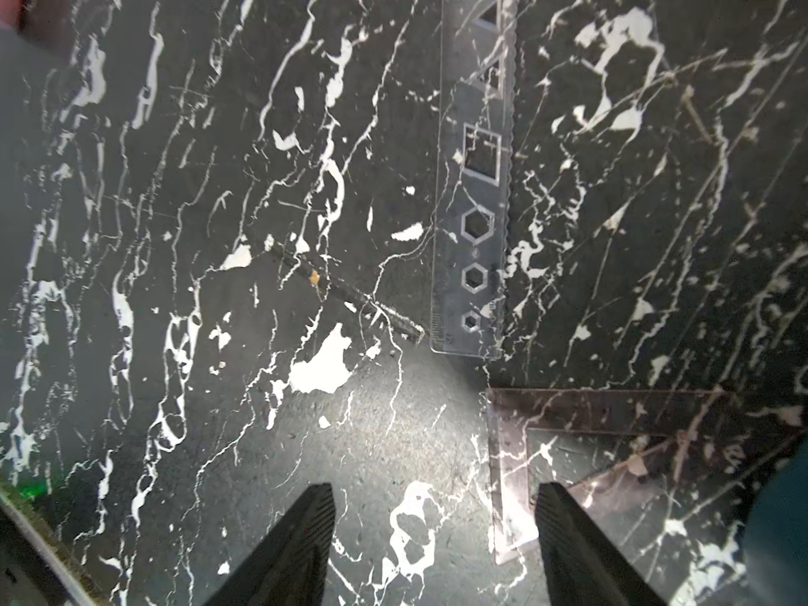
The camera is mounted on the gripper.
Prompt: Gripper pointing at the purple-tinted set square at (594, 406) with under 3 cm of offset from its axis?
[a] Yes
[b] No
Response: b

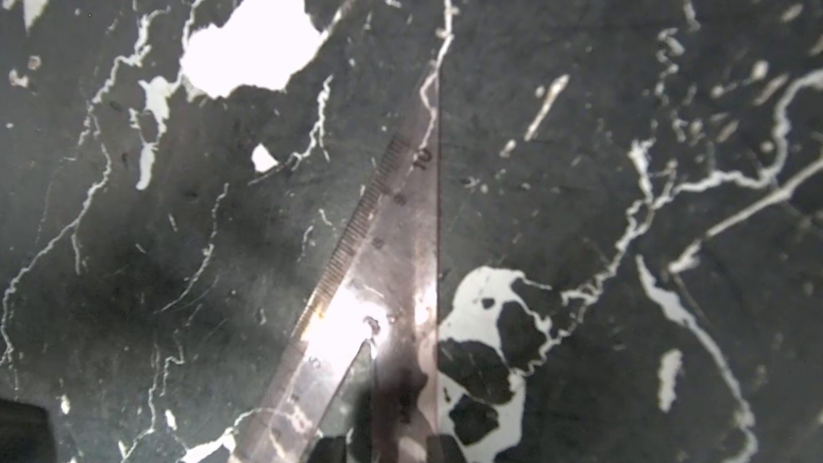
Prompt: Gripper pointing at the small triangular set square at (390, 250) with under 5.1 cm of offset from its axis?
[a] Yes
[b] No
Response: a

